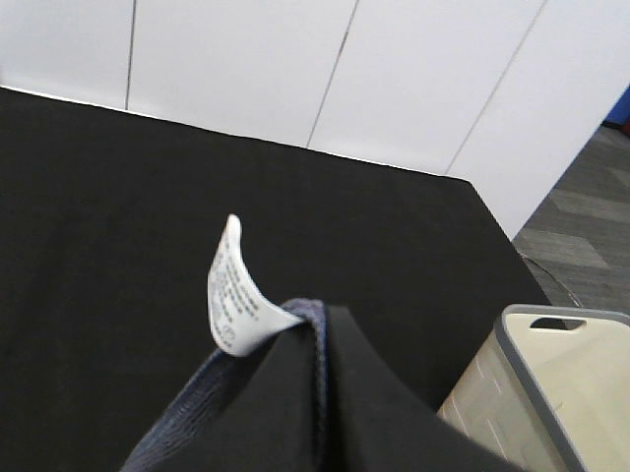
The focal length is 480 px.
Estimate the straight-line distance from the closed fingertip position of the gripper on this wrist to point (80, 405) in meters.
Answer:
0.520

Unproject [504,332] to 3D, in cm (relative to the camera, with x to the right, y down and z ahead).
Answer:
(21.2, 13.1, 54.3)

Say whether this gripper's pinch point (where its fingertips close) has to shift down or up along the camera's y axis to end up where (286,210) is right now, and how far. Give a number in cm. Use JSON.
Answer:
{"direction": "up", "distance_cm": 3.9}

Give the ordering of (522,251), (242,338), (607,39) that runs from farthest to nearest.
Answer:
(522,251), (607,39), (242,338)

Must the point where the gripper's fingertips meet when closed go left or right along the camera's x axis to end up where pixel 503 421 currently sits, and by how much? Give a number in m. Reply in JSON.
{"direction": "right", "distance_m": 0.207}

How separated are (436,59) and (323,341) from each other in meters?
1.082

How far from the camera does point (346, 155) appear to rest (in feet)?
3.927

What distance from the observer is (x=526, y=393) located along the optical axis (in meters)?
0.505

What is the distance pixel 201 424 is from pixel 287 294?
64.9cm

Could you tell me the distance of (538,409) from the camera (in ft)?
1.592

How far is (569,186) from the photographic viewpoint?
3476 mm

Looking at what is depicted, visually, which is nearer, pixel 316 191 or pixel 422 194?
pixel 316 191

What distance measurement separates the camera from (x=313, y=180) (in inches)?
41.13

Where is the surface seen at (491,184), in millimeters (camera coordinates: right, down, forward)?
(496, -85, 1357)

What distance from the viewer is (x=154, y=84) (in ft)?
3.292

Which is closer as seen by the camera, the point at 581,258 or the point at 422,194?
the point at 422,194

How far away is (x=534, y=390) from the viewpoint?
494 millimetres

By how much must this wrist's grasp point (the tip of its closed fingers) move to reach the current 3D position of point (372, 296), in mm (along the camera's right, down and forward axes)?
(101, 107, 700)

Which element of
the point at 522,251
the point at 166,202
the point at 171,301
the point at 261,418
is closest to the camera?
the point at 261,418

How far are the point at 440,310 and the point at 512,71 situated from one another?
2.060ft

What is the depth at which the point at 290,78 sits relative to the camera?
3.422 ft

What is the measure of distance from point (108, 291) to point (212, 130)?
1.678ft

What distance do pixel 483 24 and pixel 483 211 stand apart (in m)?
0.422

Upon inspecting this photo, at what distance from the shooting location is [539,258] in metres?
2.596

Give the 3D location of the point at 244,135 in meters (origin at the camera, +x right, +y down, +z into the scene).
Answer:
(-0.156, -0.181, 1.106)

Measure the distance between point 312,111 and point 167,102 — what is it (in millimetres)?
314

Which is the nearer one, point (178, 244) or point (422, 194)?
point (178, 244)
